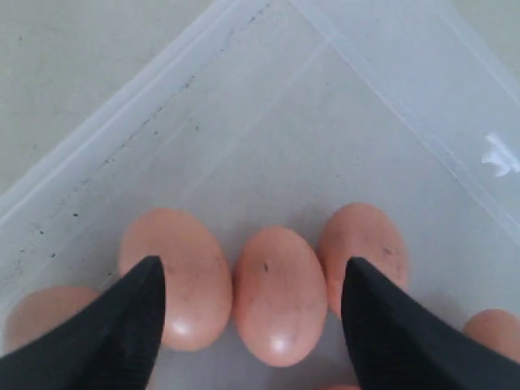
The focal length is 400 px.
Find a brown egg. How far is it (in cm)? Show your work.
Location: (280, 292)
Edges: (280, 227), (280, 366)
Span in the image = 366 - 227 = 139 px
True span ≈ 5.6 cm
Distance = focal length · true span / span in the image = 400 · 5.6 / 139 = 16.1 cm
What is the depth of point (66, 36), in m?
0.190
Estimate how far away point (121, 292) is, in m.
0.093
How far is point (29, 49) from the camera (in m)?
0.184
